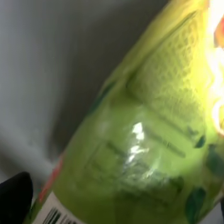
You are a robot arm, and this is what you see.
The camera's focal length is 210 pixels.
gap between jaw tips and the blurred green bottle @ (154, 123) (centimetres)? 4.1
